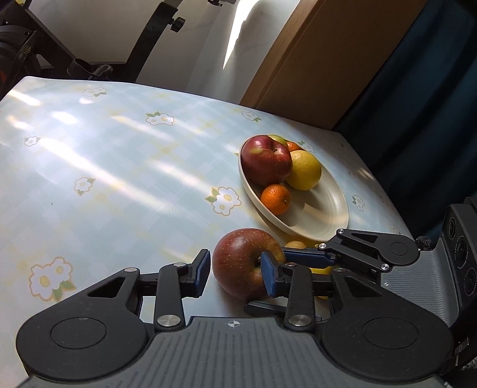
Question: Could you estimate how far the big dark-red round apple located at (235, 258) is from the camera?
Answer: Around 16 centimetres

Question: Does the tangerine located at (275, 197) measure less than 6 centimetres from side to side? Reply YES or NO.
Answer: YES

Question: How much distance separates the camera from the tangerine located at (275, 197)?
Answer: Around 26 centimetres

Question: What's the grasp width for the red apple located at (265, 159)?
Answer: Around 6 centimetres

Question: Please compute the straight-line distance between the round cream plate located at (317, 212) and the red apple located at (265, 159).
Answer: Around 13 centimetres

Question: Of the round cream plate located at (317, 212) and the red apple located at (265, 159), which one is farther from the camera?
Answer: The round cream plate

